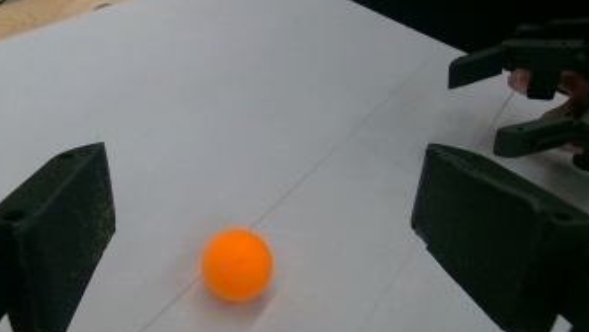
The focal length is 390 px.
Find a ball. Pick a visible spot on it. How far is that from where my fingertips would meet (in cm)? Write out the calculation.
Where the fingertips would meet: at (256, 182), depth ≈ 10.8 cm
Ball: at (236, 263), depth ≈ 20.2 cm
Ahead = object depth - fingertip depth = 20.2 - 10.8 = 9.4 cm
Right of the fingertips ≈ -0.6 cm
Down from the fingertips ≈ 3.8 cm
Total distance = sqrt(ahead^2 + right^2 + down^2) = sqrt(9.4^2 + (-0.6)^2 + 3.8^2) = 10.2 cm
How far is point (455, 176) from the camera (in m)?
0.086
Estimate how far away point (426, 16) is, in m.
0.971
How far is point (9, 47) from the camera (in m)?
0.355
